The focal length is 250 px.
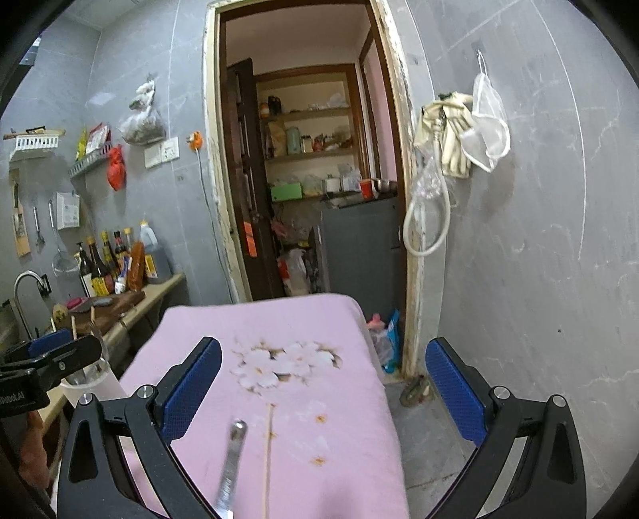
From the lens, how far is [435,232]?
2.799ft

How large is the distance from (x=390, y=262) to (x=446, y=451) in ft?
3.305

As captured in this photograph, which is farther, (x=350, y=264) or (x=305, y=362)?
(x=350, y=264)

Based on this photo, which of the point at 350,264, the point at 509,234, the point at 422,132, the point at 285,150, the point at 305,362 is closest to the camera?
the point at 305,362

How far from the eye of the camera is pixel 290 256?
6.113 feet

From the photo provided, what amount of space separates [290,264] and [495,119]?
5.272 ft

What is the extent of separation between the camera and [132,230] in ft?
2.675

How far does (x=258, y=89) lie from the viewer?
67.47 inches

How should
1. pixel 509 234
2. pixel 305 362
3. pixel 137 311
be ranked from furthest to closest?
pixel 137 311 → pixel 509 234 → pixel 305 362

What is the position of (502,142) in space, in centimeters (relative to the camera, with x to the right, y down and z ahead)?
(41.2, -29.0, 38.7)

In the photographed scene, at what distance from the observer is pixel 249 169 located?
4.925 ft

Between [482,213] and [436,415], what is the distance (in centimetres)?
90.2

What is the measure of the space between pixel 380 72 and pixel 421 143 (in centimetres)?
99.7

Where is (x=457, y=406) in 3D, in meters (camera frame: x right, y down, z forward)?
(0.052, 0.052, 0.072)

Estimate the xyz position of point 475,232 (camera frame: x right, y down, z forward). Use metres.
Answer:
(0.475, -0.114, 0.644)

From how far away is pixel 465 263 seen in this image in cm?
72.8

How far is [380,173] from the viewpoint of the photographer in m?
1.758

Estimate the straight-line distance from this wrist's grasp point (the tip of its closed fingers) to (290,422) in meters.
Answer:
0.214

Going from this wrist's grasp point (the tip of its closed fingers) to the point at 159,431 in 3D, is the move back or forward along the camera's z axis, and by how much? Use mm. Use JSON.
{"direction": "back", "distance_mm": 82}

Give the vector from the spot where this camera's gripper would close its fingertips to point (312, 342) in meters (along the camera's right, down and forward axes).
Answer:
(-0.016, 0.095, 0.303)

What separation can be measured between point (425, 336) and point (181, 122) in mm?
1367

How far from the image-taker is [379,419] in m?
0.261

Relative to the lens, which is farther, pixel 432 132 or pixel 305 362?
pixel 432 132

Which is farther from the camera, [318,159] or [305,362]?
[318,159]

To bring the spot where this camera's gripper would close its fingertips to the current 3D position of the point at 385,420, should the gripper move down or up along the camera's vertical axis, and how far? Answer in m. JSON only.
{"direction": "down", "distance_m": 0.155}

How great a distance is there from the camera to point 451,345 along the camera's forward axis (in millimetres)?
865

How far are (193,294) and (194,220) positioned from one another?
30.6 centimetres
